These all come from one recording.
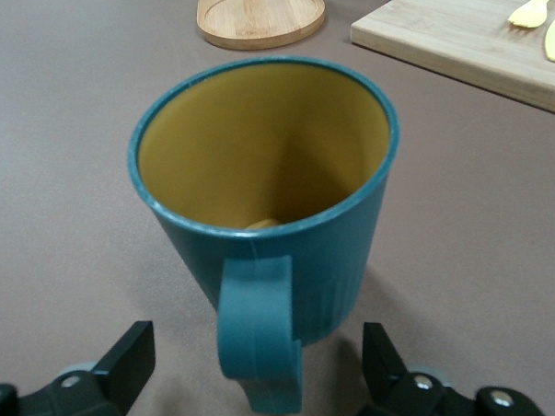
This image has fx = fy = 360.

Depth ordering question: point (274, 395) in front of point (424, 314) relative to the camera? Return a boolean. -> true
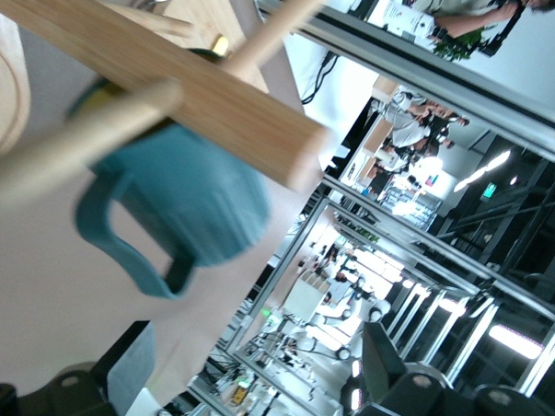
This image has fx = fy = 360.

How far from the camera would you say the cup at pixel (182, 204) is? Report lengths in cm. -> approximately 15.5 centimeters
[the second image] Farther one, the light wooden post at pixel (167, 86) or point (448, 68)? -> point (448, 68)
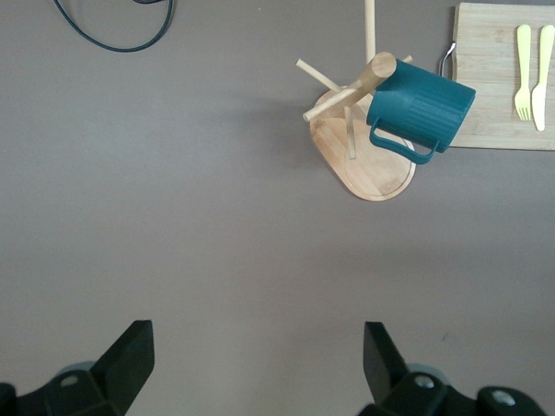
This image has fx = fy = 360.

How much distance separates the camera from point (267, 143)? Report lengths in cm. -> approximately 63.5 centimeters
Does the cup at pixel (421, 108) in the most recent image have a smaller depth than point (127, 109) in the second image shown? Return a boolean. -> false
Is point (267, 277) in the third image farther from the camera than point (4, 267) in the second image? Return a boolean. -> true
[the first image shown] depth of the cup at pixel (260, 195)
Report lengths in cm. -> approximately 18.5 centimeters
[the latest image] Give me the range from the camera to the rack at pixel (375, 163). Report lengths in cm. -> approximately 63.0 centimeters
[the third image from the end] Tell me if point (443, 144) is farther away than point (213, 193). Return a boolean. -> true
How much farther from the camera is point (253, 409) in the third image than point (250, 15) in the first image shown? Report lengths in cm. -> 31.6 centimeters
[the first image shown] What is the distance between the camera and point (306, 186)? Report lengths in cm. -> approximately 17.7 centimeters
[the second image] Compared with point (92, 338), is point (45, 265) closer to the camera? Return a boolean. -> true
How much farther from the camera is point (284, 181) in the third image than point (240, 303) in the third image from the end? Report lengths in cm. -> 55.7 centimeters
